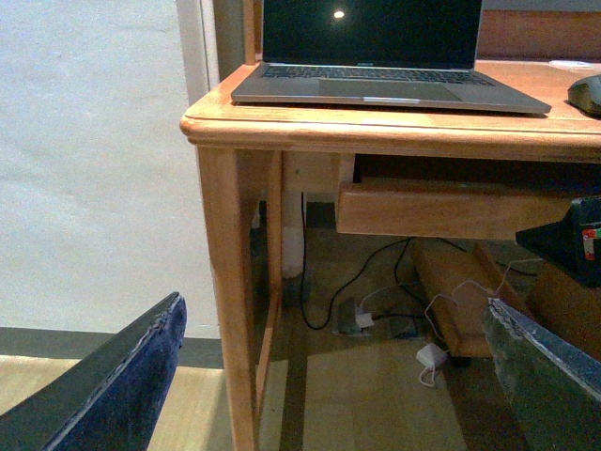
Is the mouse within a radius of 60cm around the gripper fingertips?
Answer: yes
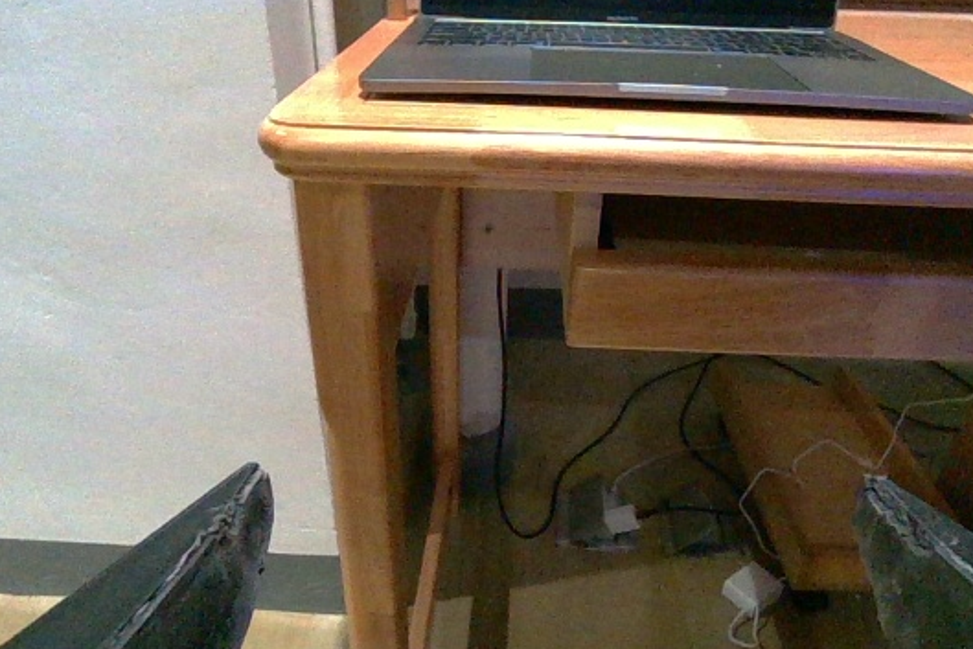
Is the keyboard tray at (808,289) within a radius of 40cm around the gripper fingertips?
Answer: yes
